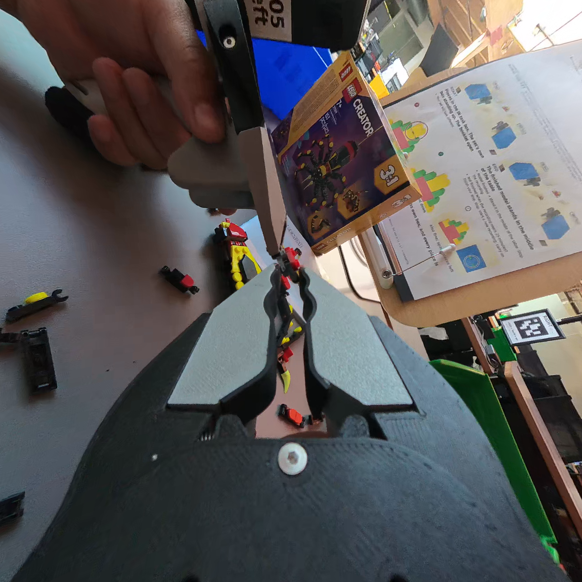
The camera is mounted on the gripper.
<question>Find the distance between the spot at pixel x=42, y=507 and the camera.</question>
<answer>around 98 mm</answer>
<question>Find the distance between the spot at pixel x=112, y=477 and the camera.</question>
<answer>around 50 mm</answer>
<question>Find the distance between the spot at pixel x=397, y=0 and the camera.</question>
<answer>around 4871 mm</answer>
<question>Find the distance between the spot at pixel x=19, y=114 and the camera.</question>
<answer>around 142 mm</answer>
